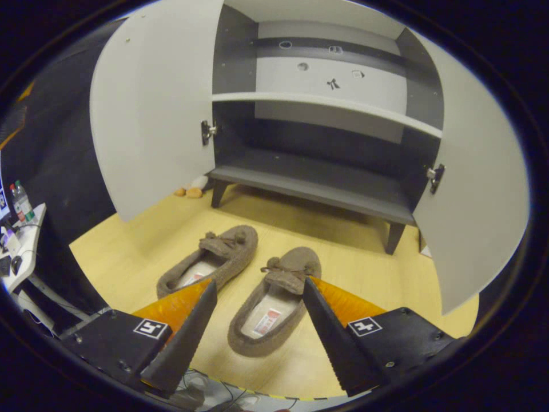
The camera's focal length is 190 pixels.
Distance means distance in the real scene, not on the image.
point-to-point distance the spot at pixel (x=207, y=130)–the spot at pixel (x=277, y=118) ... 295 mm
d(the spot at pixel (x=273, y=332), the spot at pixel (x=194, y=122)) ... 403 mm
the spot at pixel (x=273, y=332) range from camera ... 146 mm
